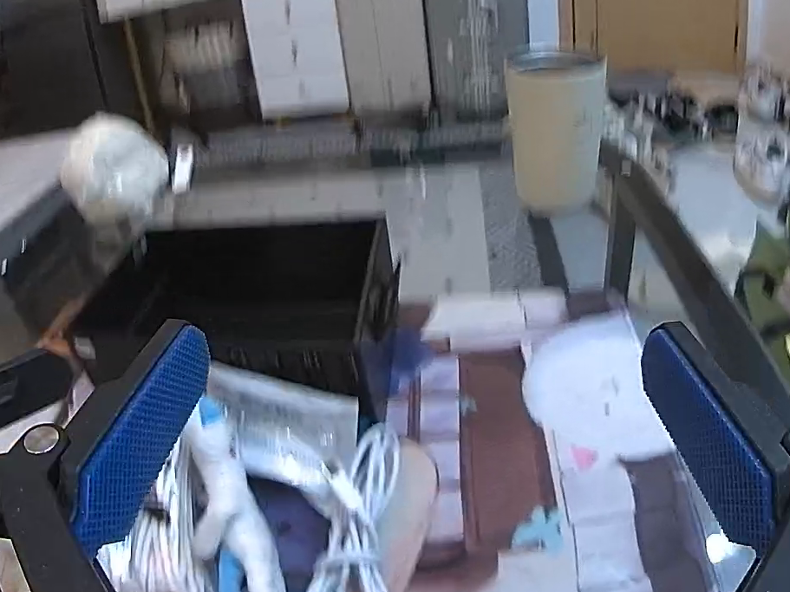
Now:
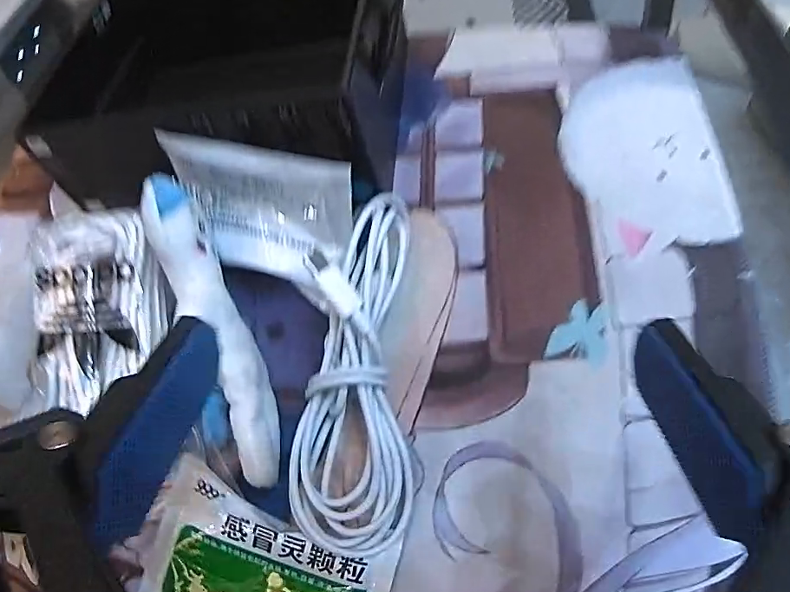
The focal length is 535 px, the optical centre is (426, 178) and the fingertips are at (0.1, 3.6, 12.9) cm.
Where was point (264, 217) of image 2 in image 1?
[280, 438]
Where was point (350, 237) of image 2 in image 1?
[354, 456]
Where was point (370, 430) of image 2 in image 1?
out of view
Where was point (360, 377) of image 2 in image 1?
[361, 558]
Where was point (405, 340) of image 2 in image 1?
[395, 538]
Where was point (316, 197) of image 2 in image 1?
[327, 424]
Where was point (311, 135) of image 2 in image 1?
[326, 376]
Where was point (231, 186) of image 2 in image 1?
[255, 411]
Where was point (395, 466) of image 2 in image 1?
out of view
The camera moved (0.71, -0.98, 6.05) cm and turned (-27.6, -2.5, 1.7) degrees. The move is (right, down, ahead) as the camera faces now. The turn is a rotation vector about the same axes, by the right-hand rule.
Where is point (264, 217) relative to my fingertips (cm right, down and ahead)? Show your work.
Match in image 1: (280, 438)
Lens distortion: too large to triangulate
Estimated depth ≈ 20.7 cm
Right of the camera ≈ -6.5 cm
Down from the camera ≈ 1.5 cm
From the fingertips = (right, down, depth) - fingertips = (-6.5, 1.5, 20.7) - (0.1, 3.6, 12.9) = (-6.6, -2.1, 7.8) cm
Between the fingers? no
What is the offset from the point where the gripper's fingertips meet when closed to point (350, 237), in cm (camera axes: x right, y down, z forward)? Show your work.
Match in image 1: (354, 456)
Lens distortion: too large to triangulate
Estimated depth ≈ 19.7 cm
Right of the camera = (x - centre x) · depth / focal length = (350 - 426) · 19.7 / 535 = -2.8 cm
Down from the camera = (y - centre y) · depth / focal length = (237 - 178) · 19.7 / 535 = 2.2 cm
From the fingertips = (right, down, depth) - fingertips = (-2.8, 2.2, 19.7) - (0.1, 3.6, 12.9) = (-2.9, -1.4, 6.8) cm
Between the fingers? no
